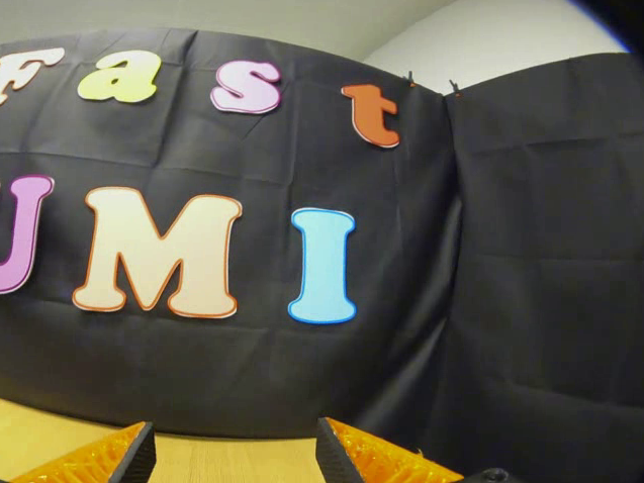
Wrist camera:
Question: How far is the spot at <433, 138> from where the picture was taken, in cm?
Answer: Looks like 109.6 cm.

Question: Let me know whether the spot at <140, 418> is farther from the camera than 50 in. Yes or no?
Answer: no

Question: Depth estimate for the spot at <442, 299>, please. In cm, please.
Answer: That's 96.7 cm.

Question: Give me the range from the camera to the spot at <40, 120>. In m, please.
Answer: 0.563 m or so.

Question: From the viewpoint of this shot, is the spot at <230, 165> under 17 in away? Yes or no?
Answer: no

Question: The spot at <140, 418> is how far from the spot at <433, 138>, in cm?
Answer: They're about 133.2 cm apart.

